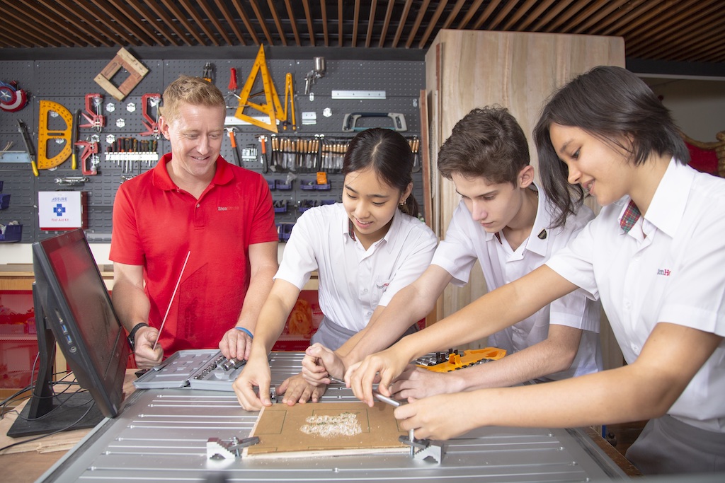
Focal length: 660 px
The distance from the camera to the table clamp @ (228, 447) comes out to 116 cm.
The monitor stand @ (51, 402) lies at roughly 144 cm from the camera.
